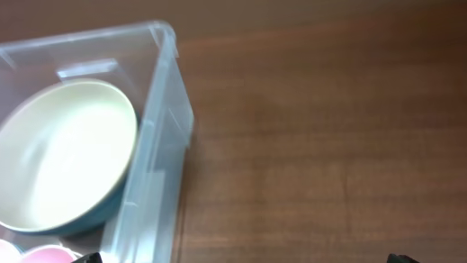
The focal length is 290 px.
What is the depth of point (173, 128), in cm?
34.9
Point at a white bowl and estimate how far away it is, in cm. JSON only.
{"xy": [61, 147], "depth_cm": 39.6}
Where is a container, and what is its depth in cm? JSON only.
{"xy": [123, 55], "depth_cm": 37.3}
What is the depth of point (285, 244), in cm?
32.4
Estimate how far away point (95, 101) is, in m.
0.392
